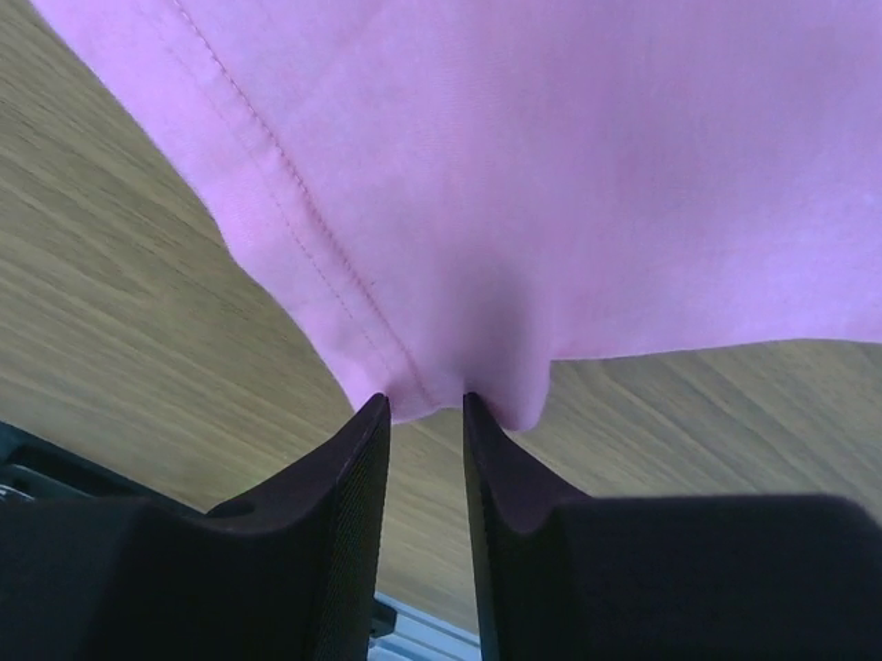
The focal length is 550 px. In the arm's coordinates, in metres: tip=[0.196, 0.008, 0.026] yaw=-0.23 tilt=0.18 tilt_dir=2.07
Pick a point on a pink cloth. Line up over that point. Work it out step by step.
Pink cloth: pixel (478, 192)
Where the gripper would land: (428, 385)
Error right in the picture ≈ 0.012 m
Error up in the picture ≈ 0.060 m
Picture right, in the arm's axes = (cos(yaw), sin(yaw)) = (cos(-0.23), sin(-0.23)) = (0.974, -0.228)
Picture up, in the arm's axes = (-sin(yaw), cos(yaw)) = (0.228, 0.974)
Move = error right × picture right + error up × picture up = 0.012 × (0.974, -0.228) + 0.060 × (0.228, 0.974) = (0.025, 0.056) m
New position = tip + move = (0.196, 0.008) + (0.025, 0.056) = (0.221, 0.064) m
Length of the move = √(0.025² + 0.056²) = 0.061 m
Already lined up (within 0.02 m)? 0.061 ≥ 0.02, so no
